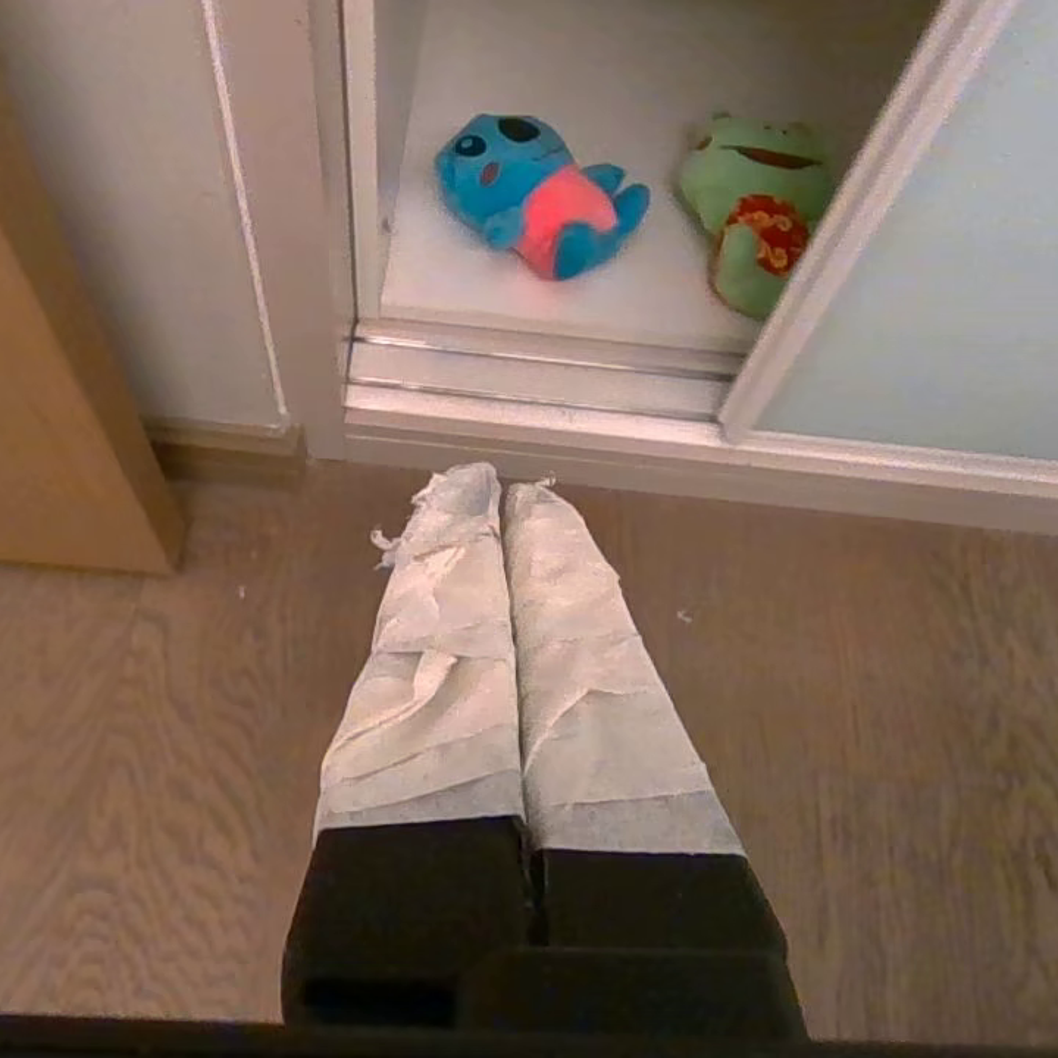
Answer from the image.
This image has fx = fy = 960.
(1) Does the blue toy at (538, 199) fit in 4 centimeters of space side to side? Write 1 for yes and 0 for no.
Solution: 0
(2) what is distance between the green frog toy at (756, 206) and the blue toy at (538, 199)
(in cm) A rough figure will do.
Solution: About 18 centimeters.
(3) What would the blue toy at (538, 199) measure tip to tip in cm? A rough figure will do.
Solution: About 17 centimeters.
